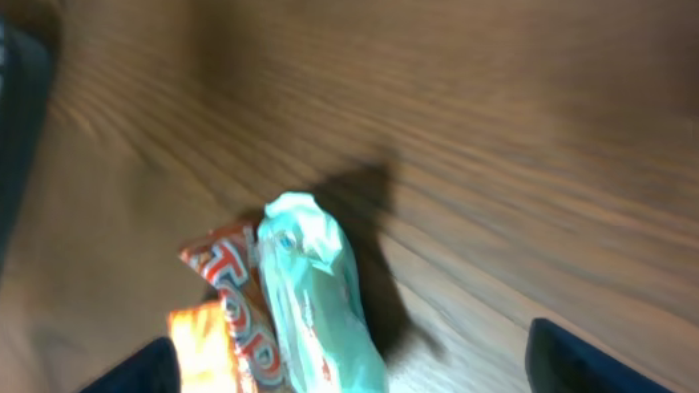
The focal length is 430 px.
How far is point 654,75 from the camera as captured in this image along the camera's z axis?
181 mm

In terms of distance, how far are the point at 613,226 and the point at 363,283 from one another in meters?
0.125

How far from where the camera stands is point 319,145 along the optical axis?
26.2cm

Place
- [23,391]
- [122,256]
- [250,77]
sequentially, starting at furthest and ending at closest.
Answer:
1. [23,391]
2. [122,256]
3. [250,77]

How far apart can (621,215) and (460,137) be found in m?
0.079

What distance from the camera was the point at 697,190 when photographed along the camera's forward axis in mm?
172

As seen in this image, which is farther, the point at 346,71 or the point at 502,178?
the point at 346,71

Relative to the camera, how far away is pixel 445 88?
0.738ft

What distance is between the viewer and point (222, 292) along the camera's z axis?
24.0 cm

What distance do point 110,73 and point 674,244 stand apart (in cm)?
41.7

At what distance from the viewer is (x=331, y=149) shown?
25.8 cm

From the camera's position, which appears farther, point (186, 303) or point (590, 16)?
point (186, 303)

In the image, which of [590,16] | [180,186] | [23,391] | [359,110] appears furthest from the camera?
[23,391]

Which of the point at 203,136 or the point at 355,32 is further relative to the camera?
the point at 203,136

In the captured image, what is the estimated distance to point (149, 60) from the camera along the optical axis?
350 millimetres

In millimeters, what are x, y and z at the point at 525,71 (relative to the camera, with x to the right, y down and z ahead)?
(83, -59, 206)

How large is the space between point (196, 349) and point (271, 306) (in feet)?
0.213

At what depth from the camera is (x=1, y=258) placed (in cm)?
45.6

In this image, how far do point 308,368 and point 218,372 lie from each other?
0.078 meters

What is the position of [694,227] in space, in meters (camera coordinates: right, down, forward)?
(0.136, 0.012, 0.172)

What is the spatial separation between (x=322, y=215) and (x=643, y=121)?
0.492 feet

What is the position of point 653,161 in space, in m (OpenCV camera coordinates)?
(0.125, -0.015, 0.180)

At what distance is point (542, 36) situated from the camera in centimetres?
20.3
